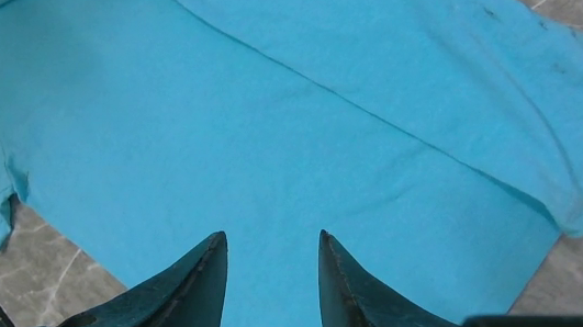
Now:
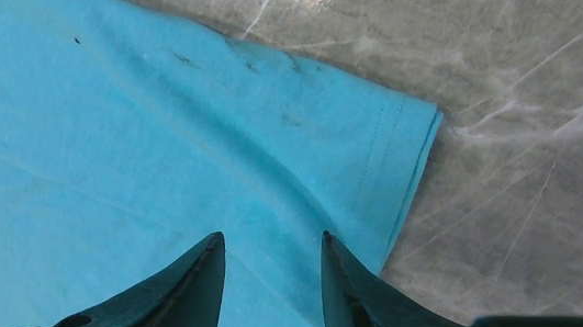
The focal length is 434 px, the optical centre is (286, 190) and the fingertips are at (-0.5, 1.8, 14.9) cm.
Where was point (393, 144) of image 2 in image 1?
out of view
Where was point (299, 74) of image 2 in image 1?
[574, 38]
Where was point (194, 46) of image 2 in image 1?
[502, 5]
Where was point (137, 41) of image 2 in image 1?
out of view
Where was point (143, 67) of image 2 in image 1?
[451, 14]
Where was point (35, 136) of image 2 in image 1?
[327, 51]
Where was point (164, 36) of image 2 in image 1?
out of view
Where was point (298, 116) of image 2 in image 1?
[566, 66]
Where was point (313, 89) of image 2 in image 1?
[582, 50]
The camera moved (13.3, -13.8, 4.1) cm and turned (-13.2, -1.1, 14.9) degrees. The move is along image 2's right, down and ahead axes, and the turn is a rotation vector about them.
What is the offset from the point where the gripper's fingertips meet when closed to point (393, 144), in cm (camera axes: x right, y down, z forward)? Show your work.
Same point in image 1: out of view, so can't triangulate
Depth by eye ≈ 16.9 cm
Right of the camera = (x − centre x) × depth / focal length = (393 − 286) × 16.9 / 434 = 4.2 cm
Down from the camera = (y − centre y) × depth / focal length = (144 − 190) × 16.9 / 434 = -1.8 cm
Offset = (right, down, depth) − fingertips = (4.2, -1.8, 16.9) − (-0.5, 1.8, 14.9) = (4.7, -3.6, 2.0) cm
Between the fingers? no
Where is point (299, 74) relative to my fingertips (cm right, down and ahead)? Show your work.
Same point in image 1: (574, 38)
Lens distortion: small
Without the rotation = (574, 38) rotated by (13.2, 1.1, -14.9) degrees = (558, -175)
Parallax in x = 558 − 299 = 259 px
Pixels from centre = 558 − 286 = 272 px
Depth = (focal length × move right − pixels from centre × move ahead) / parallax = (434 × 13.3 − 272 × 4.1) / 259 = (5772.2 − 1115.2) / 259 = 4657 / 259 = 18.0 cm
Right of the camera = (x − centre x) × depth / focal length = (299 − 286) × 18.0 / 434 = 0.5 cm
Down from the camera = (y − centre y) × depth / focal length = (74 − 190) × 18.0 / 434 = -4.8 cm
Offset = (right, down, depth) − fingertips = (0.5, -4.8, 18.0) − (-0.5, 1.8, 14.9) = (1.0, -6.6, 3.1) cm
Between the fingers? no
